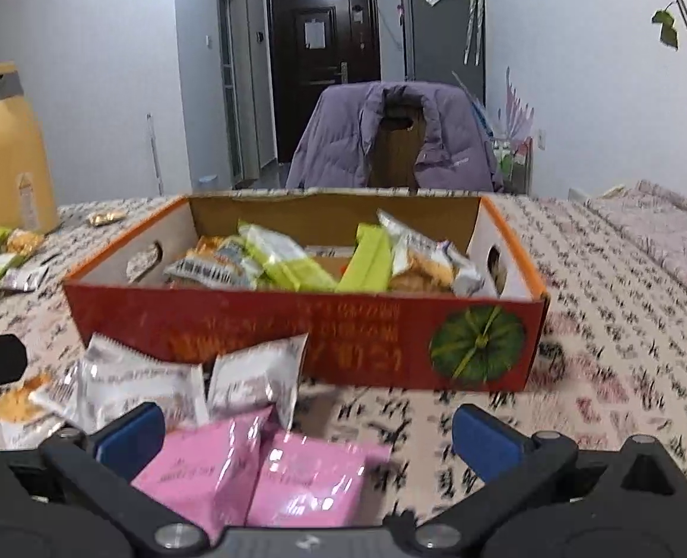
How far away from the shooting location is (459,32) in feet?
8.653

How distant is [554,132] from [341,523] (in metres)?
1.829

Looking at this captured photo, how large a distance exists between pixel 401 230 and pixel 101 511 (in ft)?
0.896

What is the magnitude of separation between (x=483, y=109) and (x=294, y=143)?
8.123 feet

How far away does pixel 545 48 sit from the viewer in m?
1.576

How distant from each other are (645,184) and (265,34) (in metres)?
4.474

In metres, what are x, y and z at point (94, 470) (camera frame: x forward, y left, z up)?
(0.066, 0.045, -0.035)

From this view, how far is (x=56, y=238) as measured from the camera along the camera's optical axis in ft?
1.945

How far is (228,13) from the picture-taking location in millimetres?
3424

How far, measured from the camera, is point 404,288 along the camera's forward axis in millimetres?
278

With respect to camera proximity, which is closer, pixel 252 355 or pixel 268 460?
pixel 268 460

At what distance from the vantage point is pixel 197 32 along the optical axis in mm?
2647

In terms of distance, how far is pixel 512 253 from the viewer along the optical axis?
0.311 m

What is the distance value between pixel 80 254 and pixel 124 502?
22.36 inches

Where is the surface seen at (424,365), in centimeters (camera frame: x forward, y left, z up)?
(26.2, -4.9, -5.2)

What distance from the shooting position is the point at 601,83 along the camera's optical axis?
1.133 meters

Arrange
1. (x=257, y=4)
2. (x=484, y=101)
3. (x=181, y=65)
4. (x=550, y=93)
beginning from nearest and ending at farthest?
(x=550, y=93) → (x=181, y=65) → (x=484, y=101) → (x=257, y=4)

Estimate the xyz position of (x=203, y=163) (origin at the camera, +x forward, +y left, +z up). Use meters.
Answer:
(2.975, 0.987, 0.835)

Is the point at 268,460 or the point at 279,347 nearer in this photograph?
the point at 268,460

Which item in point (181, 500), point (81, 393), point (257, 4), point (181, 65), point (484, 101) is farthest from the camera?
point (257, 4)

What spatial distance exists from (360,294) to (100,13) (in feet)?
10.319

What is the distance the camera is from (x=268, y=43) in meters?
4.254

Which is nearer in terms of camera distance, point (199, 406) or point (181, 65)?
point (199, 406)
